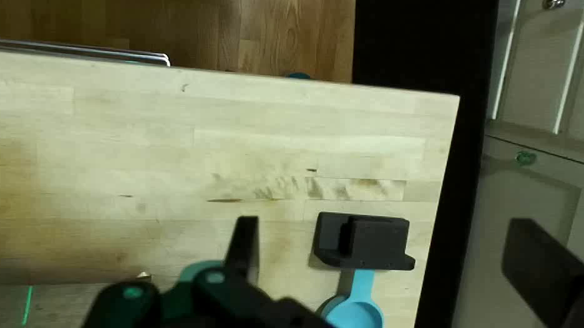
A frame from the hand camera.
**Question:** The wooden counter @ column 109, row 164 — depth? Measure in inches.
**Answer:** Approximately 15.8 inches.

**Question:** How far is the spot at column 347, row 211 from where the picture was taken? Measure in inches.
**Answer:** It's roughly 18.5 inches from the lens.

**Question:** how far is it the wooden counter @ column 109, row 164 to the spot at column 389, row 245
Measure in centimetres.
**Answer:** They're about 27.5 centimetres apart.

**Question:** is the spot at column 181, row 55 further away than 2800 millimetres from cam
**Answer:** no

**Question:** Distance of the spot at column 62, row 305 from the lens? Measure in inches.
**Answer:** The spot at column 62, row 305 sits about 12.8 inches away.

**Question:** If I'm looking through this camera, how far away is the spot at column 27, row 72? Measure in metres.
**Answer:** Somewhere near 0.367 metres.

